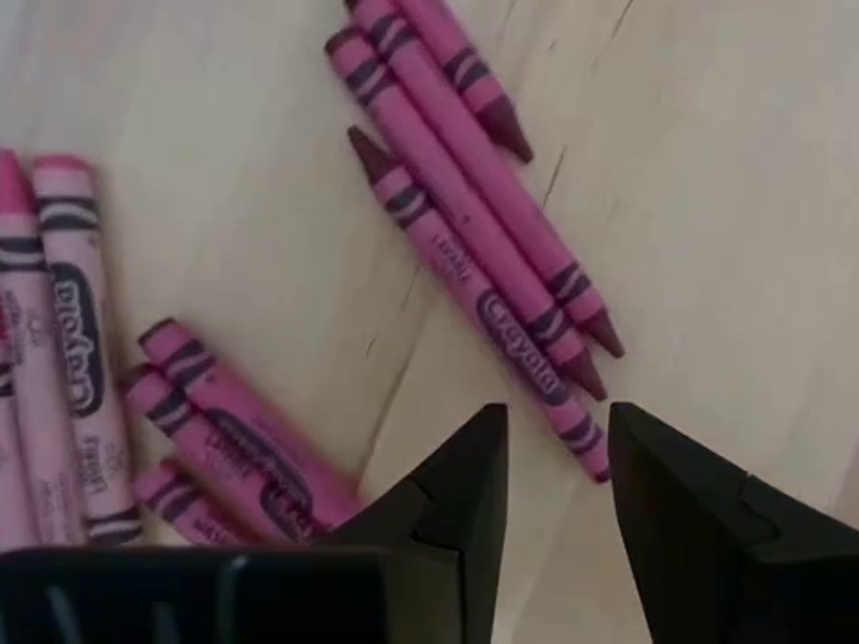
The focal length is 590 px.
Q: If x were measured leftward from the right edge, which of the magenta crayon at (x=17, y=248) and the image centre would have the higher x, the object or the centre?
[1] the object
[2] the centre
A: [1] the object
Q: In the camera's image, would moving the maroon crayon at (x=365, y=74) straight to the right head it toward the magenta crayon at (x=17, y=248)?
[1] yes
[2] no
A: [2] no
